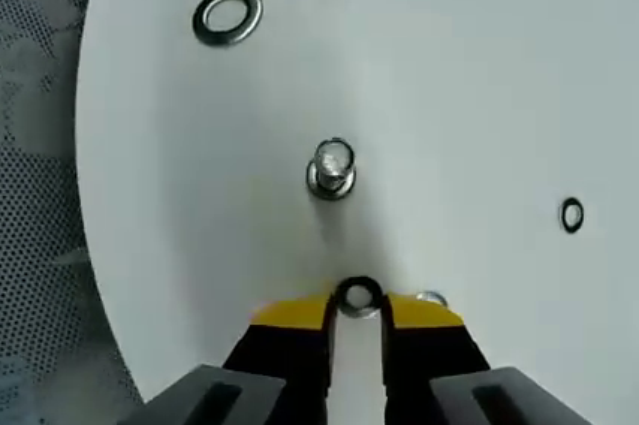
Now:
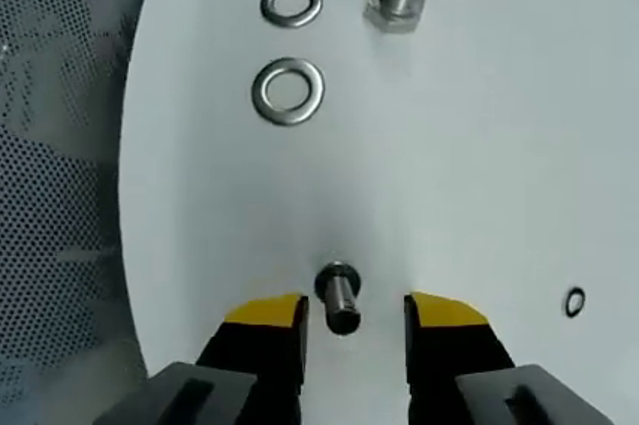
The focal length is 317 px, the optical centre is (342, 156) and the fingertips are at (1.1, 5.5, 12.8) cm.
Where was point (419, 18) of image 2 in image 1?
out of view
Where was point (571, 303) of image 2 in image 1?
[569, 216]
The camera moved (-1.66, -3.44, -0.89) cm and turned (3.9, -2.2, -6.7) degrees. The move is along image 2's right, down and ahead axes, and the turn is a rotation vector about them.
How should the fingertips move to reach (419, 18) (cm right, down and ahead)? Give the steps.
Same point in image 1: out of view, so can't triangulate
Depth by eye: about 16.5 cm
Right of the camera: about 4.4 cm
Down from the camera: about -7.9 cm
From the fingertips = (right, down, depth) - fingertips = (4.4, -7.9, 16.5) - (1.1, 5.5, 12.8) = (3.3, -13.4, 3.7) cm
Is that point where the fingertips would close? no
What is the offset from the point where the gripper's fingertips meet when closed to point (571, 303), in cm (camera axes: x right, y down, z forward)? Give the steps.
Same point in image 1: (569, 216)
Lens distortion: too large to triangulate
Depth by eye: about 14.1 cm
Right of the camera: about 14.1 cm
Down from the camera: about 9.1 cm
From the fingertips = (right, down, depth) - fingertips = (14.1, 9.1, 14.1) - (1.1, 5.5, 12.8) = (13.0, 3.6, 1.3) cm
Is that point where the fingertips would close? no
